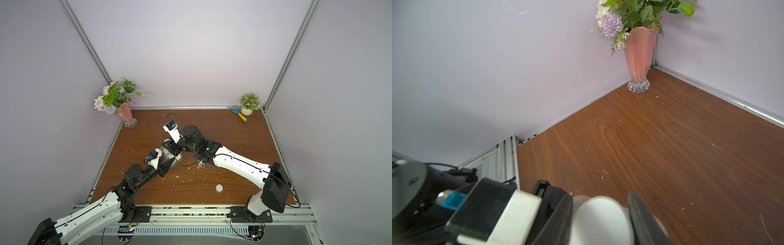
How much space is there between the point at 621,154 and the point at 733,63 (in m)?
0.427

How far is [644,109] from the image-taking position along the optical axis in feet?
1.679

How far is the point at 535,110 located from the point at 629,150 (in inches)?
15.01

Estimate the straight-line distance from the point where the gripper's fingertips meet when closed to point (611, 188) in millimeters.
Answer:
292

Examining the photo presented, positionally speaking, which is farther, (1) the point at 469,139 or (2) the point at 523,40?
(1) the point at 469,139

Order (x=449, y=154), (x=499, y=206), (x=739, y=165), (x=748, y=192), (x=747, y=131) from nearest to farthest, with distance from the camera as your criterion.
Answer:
1. (x=499, y=206)
2. (x=748, y=192)
3. (x=739, y=165)
4. (x=747, y=131)
5. (x=449, y=154)

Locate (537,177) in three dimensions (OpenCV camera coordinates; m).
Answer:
(-0.178, 0.157, 0.431)

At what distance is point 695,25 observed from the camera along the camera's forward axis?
1.514 ft

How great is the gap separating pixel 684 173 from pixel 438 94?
696 mm

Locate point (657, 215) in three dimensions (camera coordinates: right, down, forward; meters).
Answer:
(0.138, 0.190, 0.306)

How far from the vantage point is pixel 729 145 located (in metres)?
0.367

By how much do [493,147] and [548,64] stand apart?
380 millimetres

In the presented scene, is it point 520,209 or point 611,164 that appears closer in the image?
point 520,209

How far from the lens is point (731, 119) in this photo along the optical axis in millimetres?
414

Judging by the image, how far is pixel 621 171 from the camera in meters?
0.383

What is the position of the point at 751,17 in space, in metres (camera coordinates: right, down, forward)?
(0.396, -0.251, 0.346)

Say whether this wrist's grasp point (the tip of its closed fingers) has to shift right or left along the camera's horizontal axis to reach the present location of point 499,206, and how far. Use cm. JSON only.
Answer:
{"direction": "left", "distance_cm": 6.6}

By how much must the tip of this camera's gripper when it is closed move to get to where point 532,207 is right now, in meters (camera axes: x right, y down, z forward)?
(-0.045, 0.006, 0.003)

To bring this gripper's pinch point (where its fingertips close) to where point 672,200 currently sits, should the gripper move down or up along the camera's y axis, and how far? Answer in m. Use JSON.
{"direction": "down", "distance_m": 0.115}

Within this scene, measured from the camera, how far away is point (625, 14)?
1.279ft

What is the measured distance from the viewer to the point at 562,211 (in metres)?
0.073

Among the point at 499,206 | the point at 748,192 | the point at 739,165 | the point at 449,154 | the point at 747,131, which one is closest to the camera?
the point at 499,206

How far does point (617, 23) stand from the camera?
39.2cm

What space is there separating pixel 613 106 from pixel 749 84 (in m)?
0.411

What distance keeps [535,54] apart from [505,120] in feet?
0.826

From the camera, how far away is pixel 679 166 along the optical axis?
36.0 centimetres

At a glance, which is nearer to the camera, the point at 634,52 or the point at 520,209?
the point at 520,209
